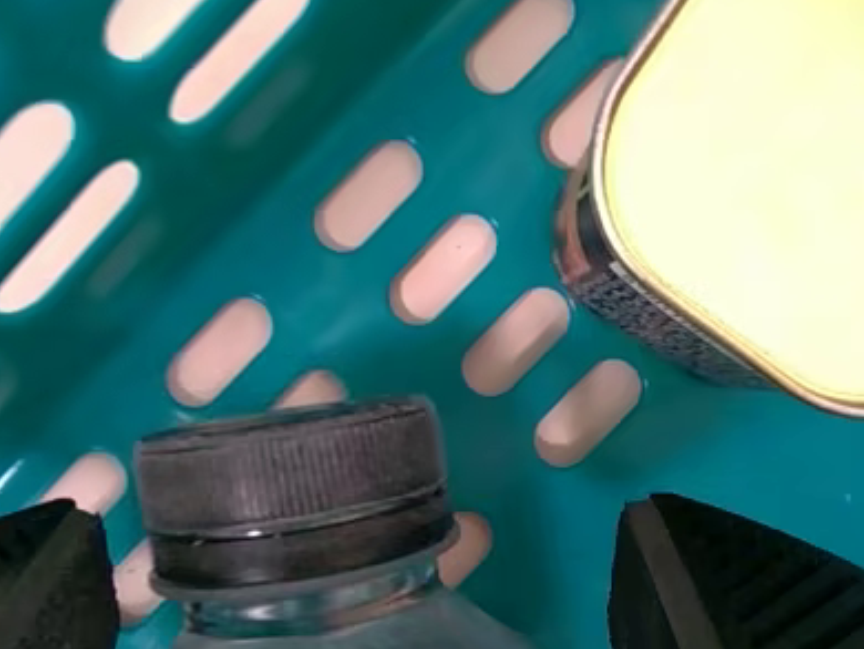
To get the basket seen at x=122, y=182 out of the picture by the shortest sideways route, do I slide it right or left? left
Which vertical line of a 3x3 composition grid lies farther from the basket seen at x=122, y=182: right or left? right
